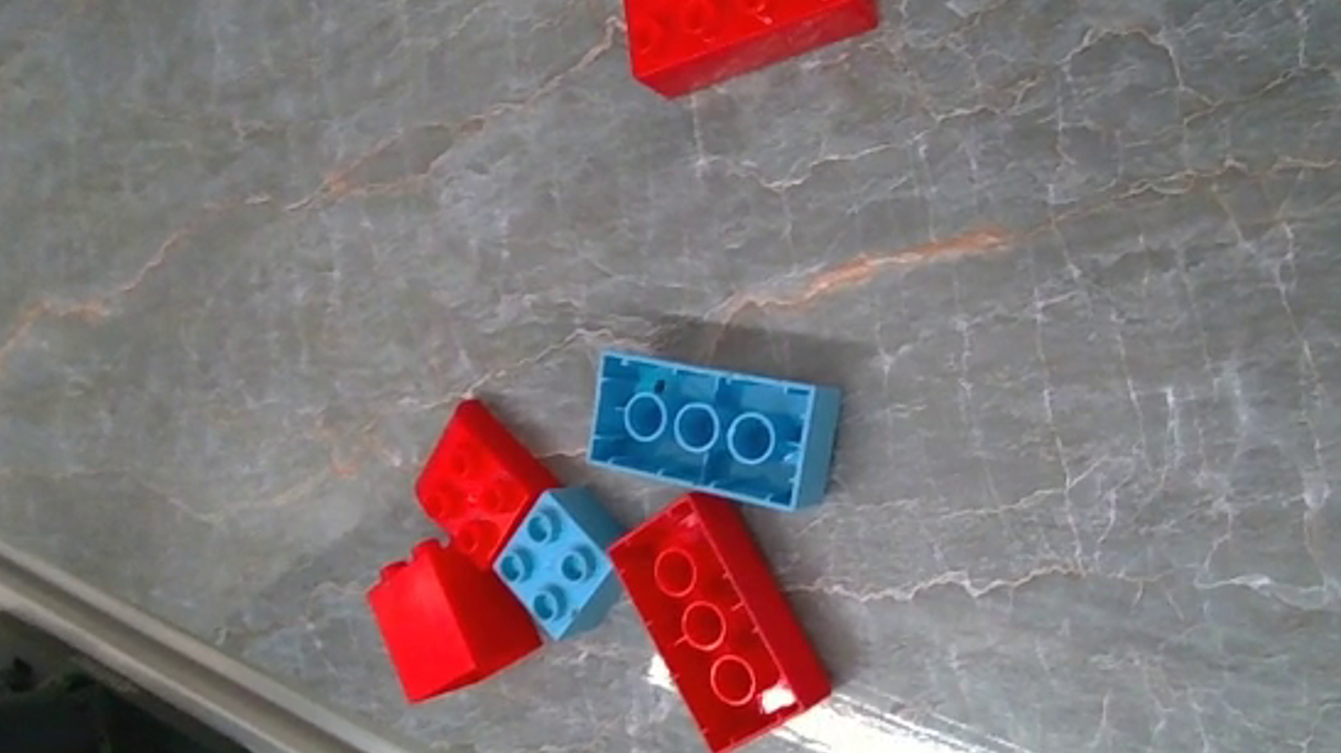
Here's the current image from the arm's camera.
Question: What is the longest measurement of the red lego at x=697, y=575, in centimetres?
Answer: about 6.3 cm

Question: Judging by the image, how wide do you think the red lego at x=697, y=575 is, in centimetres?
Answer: about 3.7 cm

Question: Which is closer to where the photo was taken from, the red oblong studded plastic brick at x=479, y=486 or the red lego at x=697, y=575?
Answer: the red lego

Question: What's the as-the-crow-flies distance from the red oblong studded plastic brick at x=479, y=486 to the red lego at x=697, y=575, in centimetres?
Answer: about 8.1 cm

